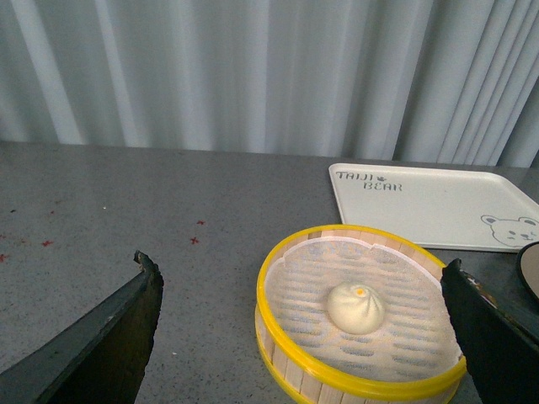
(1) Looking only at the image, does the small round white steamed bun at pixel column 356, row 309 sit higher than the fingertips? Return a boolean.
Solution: False
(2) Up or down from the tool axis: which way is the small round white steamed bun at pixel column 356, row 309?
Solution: down
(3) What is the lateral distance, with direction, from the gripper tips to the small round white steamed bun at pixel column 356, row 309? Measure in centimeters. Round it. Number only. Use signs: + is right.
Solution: 8
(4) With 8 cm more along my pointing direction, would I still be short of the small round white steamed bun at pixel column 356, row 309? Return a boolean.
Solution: True
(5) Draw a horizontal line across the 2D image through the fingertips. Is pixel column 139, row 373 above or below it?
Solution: Below
